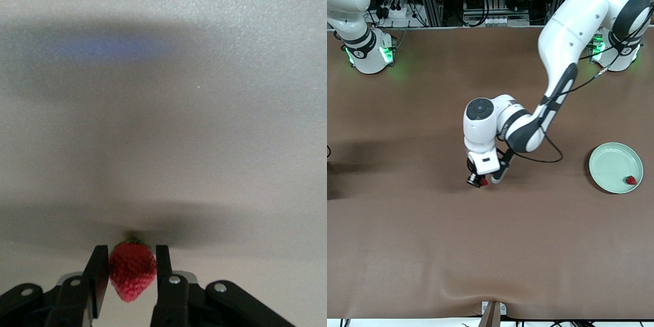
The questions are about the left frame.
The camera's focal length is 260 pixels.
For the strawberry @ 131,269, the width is 0.030 metres.
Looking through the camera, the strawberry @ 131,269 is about 0.149 metres away.
